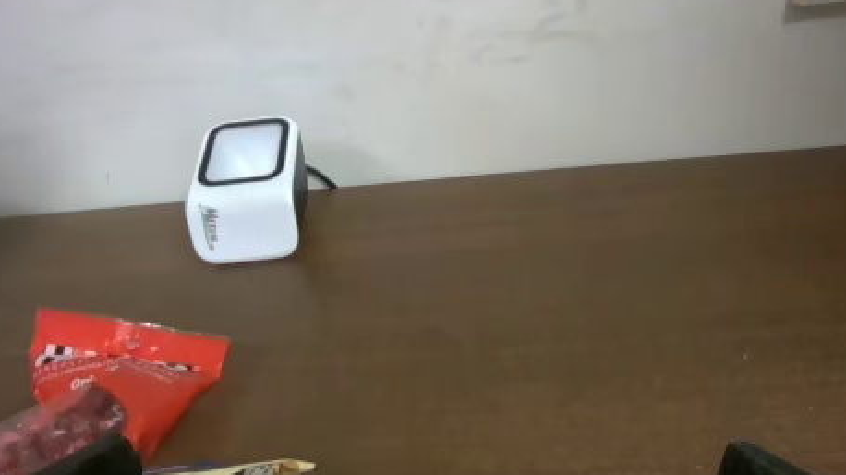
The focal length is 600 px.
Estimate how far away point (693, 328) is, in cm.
38.4
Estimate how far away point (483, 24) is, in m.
0.57
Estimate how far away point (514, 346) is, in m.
0.38
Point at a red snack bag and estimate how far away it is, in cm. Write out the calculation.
Pixel: (154, 363)
Edge pixels: (30, 371), (192, 400)
Size in the image = √((192 − 30)² + (400 − 371)²) = 165 px
Physical size ≈ 9.4 cm
Distance = focal length × physical size ÷ size in the image = 600 × 9.4 ÷ 165 = 34.2 cm
